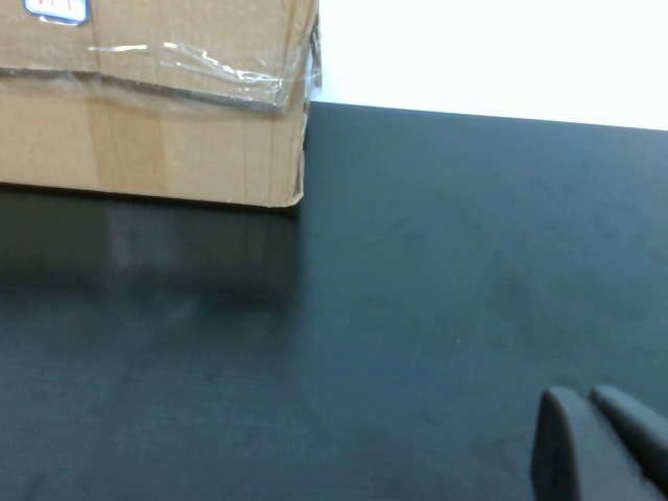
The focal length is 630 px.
<question>Need the closer of the point at (518, 166) and the point at (331, 430) to the camera.</question>
<answer>The point at (331, 430) is closer.</answer>
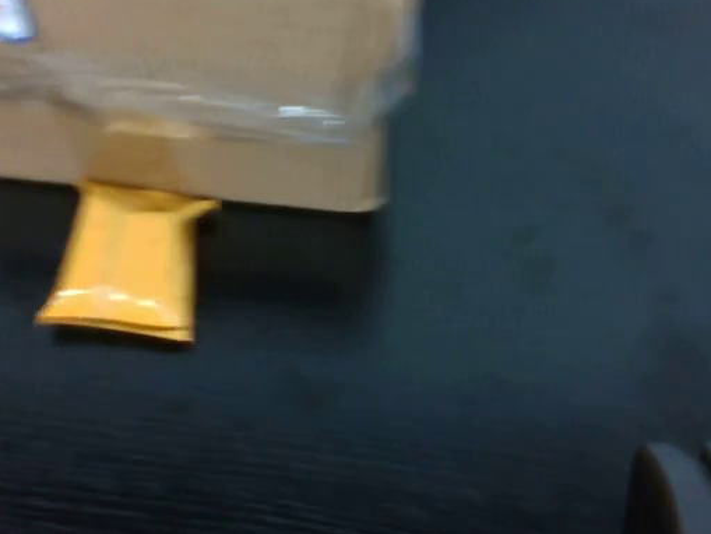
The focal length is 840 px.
<question>Need the closer of the point at (560, 109) and the point at (6, 361) to the camera.</question>
<answer>The point at (6, 361) is closer.</answer>
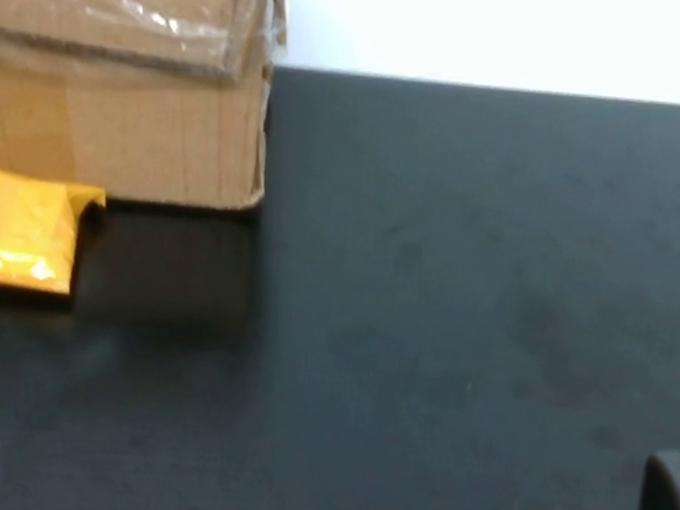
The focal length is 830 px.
<question>Need the closer of the point at (56, 26) and the point at (605, 199) to the camera.</question>
<answer>The point at (56, 26) is closer.</answer>
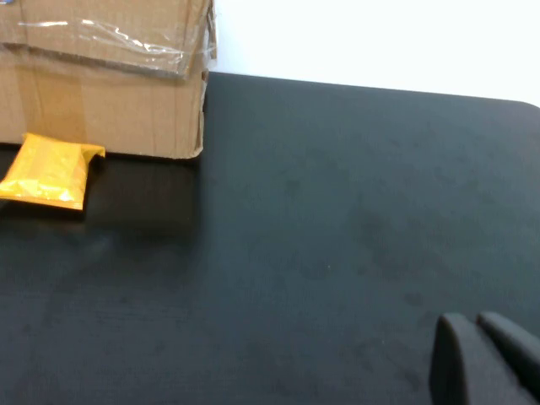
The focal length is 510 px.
<question>Need the closer of the point at (259, 19) and the point at (468, 236) to the camera.</question>
<answer>The point at (468, 236) is closer.</answer>
